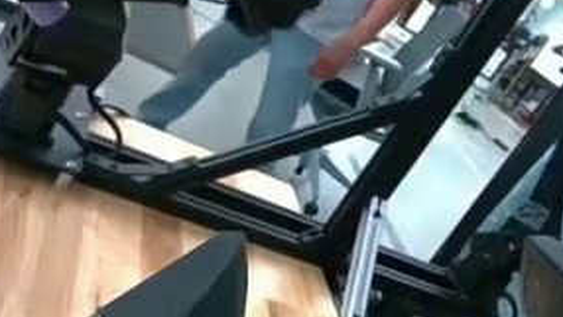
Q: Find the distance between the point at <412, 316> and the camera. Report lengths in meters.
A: 0.821 m
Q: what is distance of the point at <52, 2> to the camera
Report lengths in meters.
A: 0.327 m
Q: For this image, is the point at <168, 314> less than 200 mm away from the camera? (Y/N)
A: Y
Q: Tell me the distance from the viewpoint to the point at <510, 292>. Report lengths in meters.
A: 0.859 m
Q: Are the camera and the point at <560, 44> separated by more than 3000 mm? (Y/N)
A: Y
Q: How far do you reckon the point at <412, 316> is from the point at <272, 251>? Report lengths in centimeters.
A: 22.1 cm
